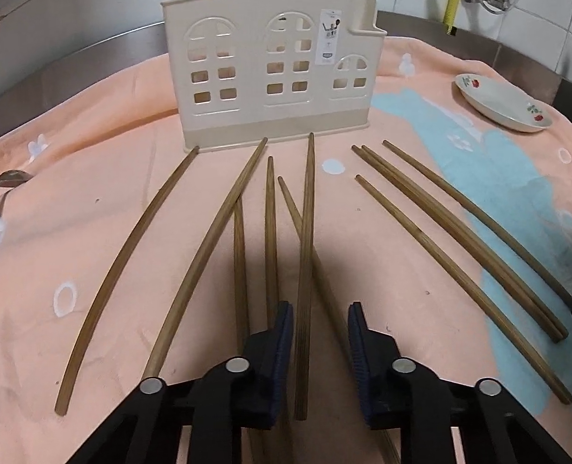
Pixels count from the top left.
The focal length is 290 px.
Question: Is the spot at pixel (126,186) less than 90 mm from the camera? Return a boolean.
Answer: False

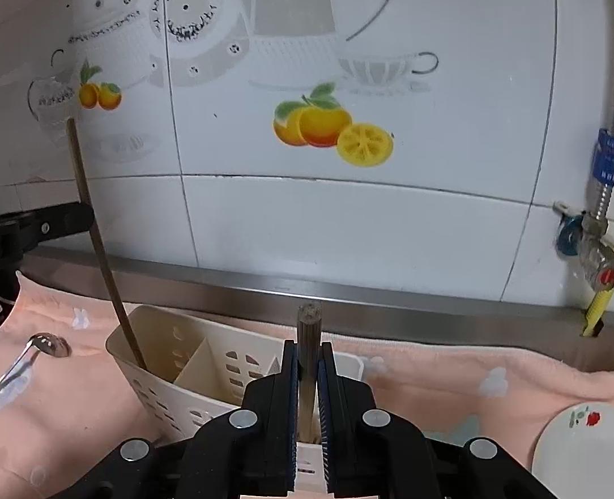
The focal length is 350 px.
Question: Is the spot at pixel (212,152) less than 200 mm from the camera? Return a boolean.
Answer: False

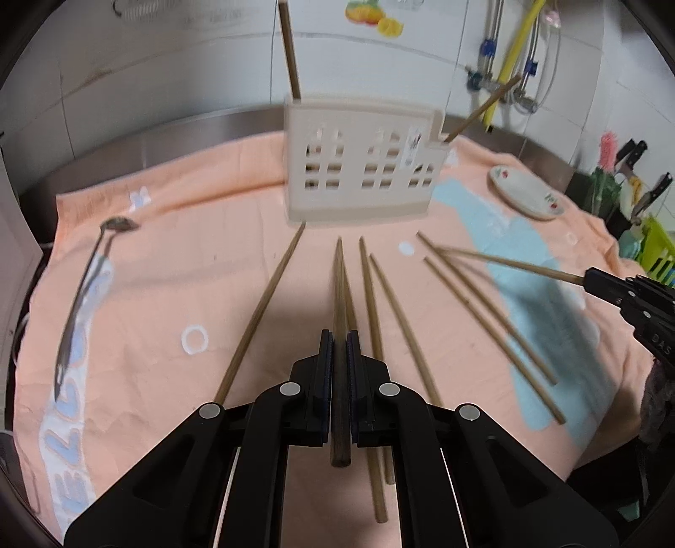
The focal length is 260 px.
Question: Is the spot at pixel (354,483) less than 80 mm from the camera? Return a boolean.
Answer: False

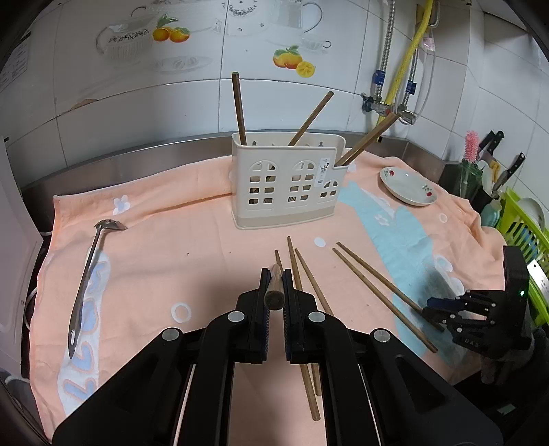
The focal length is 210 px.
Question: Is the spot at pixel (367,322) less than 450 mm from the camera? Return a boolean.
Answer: True

